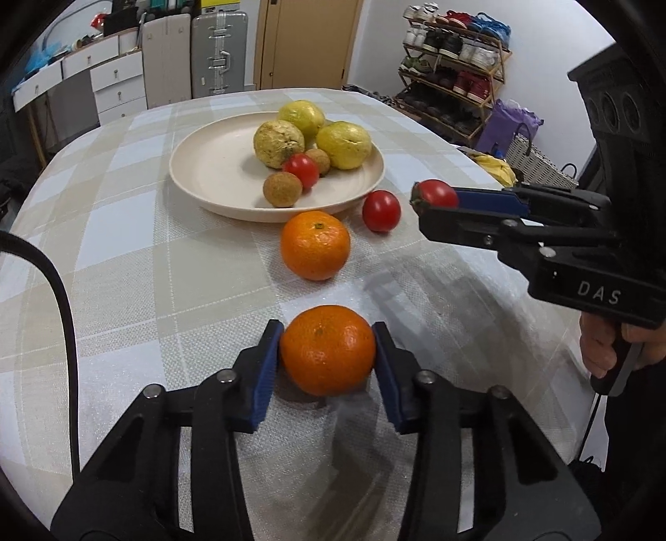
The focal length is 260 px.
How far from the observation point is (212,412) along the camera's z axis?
5.7 cm

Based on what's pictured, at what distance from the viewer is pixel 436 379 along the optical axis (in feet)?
0.232

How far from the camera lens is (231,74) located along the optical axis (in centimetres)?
124.6

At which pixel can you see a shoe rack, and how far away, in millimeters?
(453, 70), 1132 millimeters

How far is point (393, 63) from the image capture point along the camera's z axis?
1696 mm

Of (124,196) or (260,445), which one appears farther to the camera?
(124,196)

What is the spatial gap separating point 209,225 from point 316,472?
0.170 metres

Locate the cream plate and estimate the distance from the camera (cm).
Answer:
[208, 166], 21.5 cm

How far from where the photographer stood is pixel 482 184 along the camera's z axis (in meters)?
0.296

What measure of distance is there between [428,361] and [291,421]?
82mm

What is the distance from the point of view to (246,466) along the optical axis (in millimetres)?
83

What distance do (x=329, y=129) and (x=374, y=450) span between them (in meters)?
0.240

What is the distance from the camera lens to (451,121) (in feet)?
4.198

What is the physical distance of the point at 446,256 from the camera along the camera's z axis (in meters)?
0.189

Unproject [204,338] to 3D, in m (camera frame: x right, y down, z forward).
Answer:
(-0.066, 0.042, 0.121)

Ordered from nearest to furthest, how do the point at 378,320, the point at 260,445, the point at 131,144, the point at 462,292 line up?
the point at 260,445 → the point at 378,320 → the point at 462,292 → the point at 131,144

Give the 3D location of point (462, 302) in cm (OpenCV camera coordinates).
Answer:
(9.6, 3.0, 16.1)

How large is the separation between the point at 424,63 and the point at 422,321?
1.900 meters

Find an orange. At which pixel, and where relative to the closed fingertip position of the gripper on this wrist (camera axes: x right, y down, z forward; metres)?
[327,349], offset (0.000, -0.001, -0.039)

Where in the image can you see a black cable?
(62, 291)

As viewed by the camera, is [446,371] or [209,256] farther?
[209,256]
